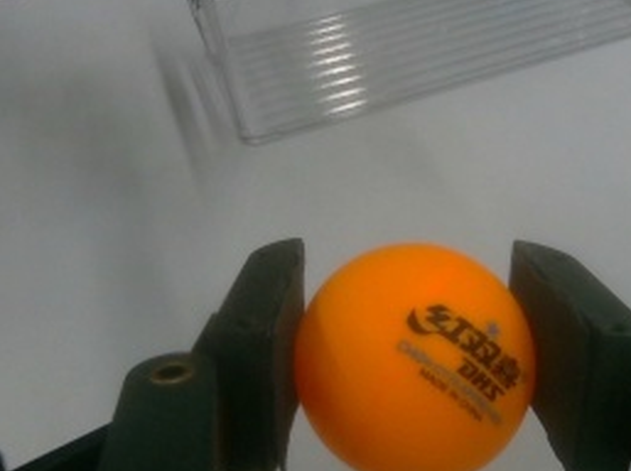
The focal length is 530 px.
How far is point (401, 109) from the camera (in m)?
0.26
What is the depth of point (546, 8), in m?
0.30
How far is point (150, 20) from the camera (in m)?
0.32
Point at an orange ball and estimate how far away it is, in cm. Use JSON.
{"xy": [413, 352], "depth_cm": 6.4}
